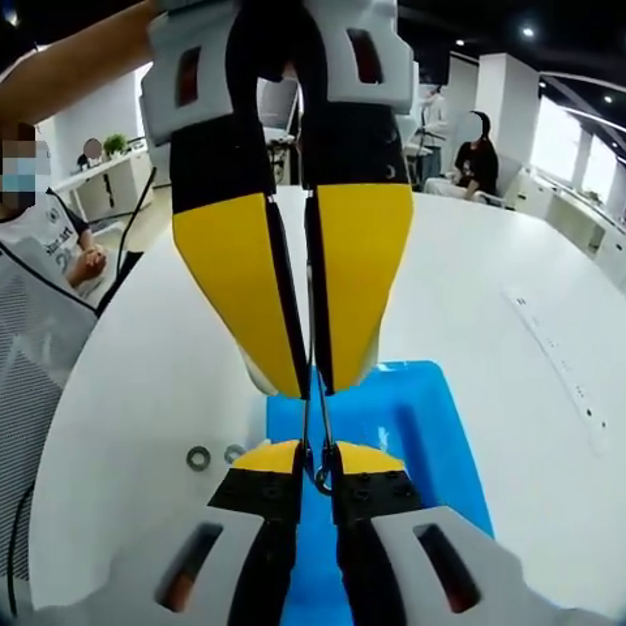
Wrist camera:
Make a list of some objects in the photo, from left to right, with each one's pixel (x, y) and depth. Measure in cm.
1. metal ring: [196, 451], 17.8 cm
2. metal ring: [232, 451], 18.3 cm
3. blue plastic tray: [407, 411], 20.8 cm
4. white cabinet: [526, 194], 235.5 cm

